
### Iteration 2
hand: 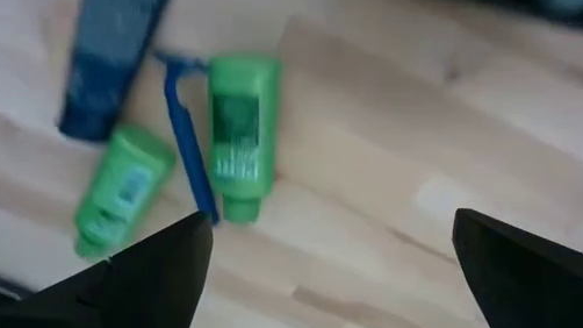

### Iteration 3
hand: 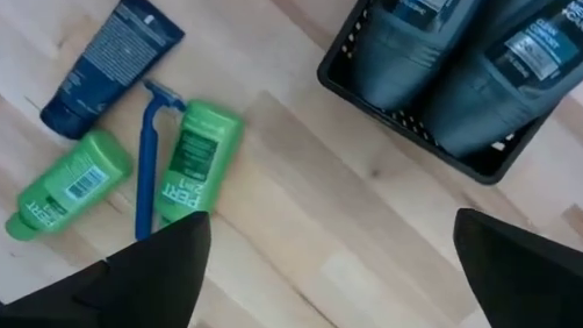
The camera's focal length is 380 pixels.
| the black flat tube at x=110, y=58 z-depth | 9.6 inches |
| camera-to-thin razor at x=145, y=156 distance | 9.9 inches |
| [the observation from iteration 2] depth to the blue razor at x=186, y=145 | 8.6 inches |
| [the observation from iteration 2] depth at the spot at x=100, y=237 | 9.6 inches |
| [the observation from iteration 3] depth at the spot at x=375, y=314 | 10.9 inches |
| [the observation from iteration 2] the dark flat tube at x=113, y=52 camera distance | 8.1 inches |
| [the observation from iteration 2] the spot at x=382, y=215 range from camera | 9.6 inches |
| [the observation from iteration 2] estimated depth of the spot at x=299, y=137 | 9.0 inches |
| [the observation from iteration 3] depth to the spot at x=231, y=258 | 11.1 inches |
